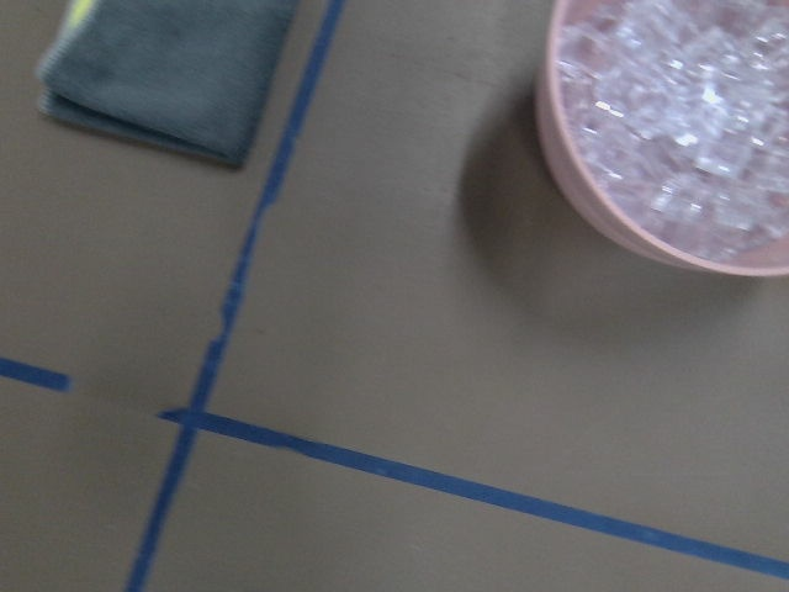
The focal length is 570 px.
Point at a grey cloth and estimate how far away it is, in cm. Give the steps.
Pixel: (173, 67)
Opposite edges: (60, 29), (269, 84)
Apparent size = √((269 − 60)² + (84 − 29)²) = 216 px
Real size ≈ 12.0 cm
Distance from the camera = focal length × real size / apparent size = 570 × 12.0 / 216 = 31.7 cm
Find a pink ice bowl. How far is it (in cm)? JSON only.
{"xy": [673, 117], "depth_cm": 32.9}
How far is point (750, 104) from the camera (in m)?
0.335
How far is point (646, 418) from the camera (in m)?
0.352
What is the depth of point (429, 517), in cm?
33.0
